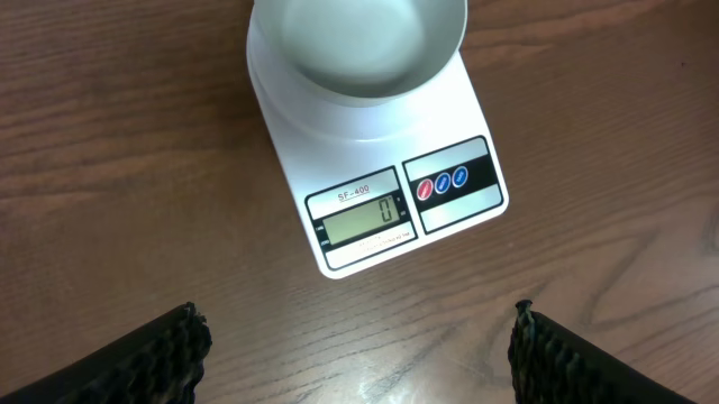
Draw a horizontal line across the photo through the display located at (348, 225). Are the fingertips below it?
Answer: yes
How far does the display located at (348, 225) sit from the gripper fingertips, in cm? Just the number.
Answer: 15.9
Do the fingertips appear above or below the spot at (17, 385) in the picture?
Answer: above
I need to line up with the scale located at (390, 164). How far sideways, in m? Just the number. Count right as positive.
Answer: 0.020
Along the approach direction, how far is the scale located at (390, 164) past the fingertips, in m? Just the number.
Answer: 0.173
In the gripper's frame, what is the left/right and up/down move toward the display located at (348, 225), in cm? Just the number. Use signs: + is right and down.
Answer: [-0.9, 5.3]
